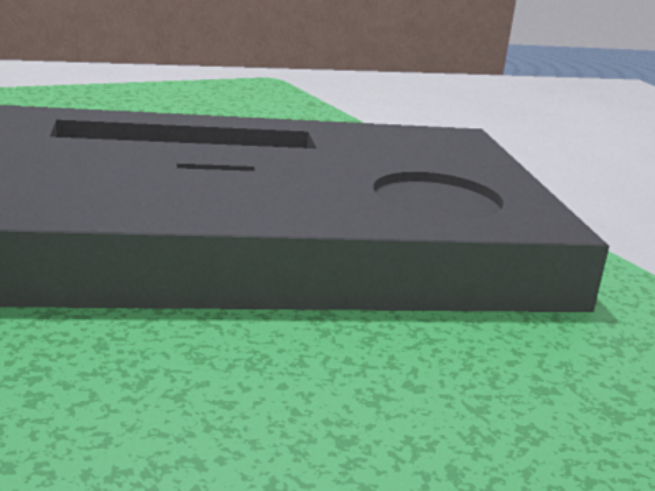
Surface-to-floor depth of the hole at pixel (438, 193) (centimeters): 0.4
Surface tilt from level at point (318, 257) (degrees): 90
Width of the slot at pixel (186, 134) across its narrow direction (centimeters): 2.4
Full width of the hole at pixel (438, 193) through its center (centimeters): 4.8
